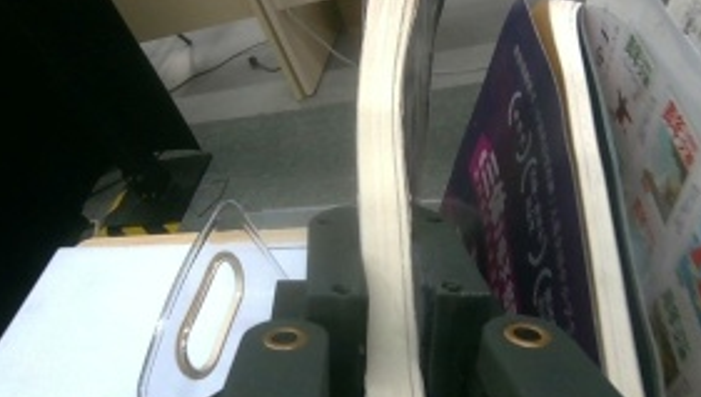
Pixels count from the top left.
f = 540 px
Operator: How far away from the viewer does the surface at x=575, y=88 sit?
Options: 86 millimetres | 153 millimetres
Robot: 153 millimetres
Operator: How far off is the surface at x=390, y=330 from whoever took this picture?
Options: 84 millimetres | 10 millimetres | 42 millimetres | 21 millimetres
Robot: 84 millimetres
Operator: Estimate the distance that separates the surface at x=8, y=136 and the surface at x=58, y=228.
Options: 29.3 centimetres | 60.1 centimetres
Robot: 29.3 centimetres
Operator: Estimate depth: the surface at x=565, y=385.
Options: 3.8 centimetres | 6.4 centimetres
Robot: 6.4 centimetres
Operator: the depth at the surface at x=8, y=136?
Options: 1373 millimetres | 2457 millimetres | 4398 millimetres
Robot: 1373 millimetres
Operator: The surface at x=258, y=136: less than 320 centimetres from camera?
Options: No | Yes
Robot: Yes
